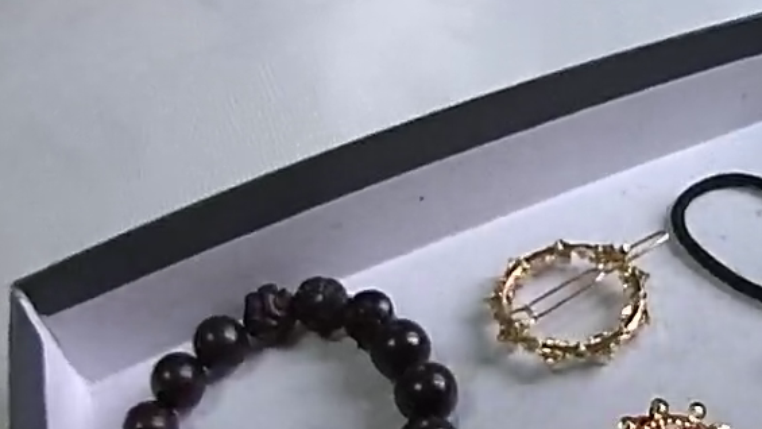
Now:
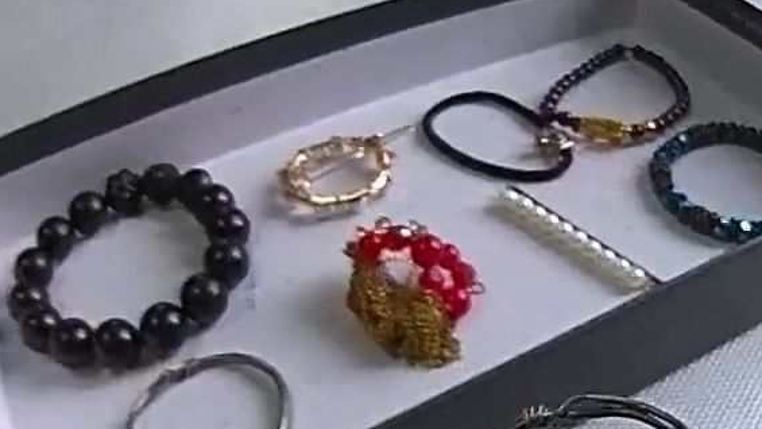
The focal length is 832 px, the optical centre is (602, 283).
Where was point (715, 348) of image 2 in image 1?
out of view
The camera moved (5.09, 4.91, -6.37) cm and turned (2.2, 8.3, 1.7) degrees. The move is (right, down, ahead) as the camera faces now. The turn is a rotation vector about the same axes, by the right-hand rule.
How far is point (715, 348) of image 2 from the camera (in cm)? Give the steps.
In image 1: out of view, so can't triangulate
Depth by eye: about 23.3 cm
